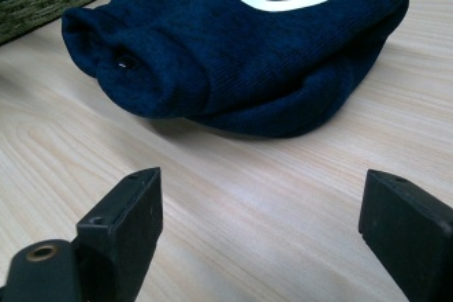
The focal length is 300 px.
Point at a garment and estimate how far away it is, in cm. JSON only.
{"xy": [225, 64], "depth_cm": 15.2}
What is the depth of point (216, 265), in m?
0.129
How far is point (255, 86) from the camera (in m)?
0.150
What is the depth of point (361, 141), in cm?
16.3
